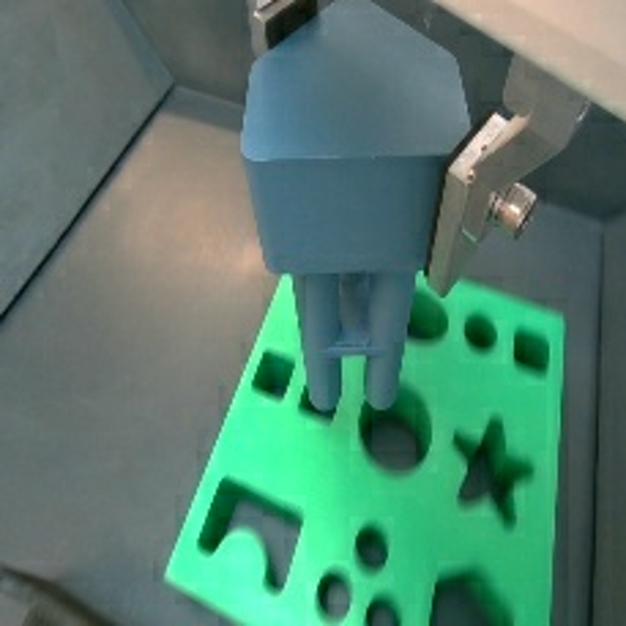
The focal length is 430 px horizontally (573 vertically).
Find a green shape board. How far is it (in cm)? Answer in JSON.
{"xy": [285, 487], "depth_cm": 29.0}
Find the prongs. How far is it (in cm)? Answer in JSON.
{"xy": [351, 337], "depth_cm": 19.9}
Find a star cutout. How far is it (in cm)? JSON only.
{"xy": [496, 468], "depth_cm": 32.1}
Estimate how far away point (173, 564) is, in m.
0.270
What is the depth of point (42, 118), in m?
0.452
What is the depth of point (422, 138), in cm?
11.5
